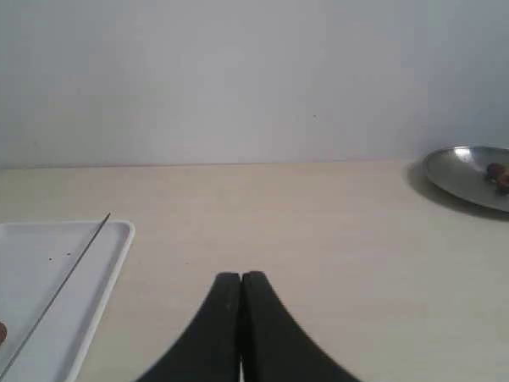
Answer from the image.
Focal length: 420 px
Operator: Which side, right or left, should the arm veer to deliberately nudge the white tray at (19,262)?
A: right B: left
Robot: B
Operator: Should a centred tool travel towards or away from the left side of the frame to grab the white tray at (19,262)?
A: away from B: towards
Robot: B
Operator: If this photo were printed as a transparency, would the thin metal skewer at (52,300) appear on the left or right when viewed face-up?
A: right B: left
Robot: B
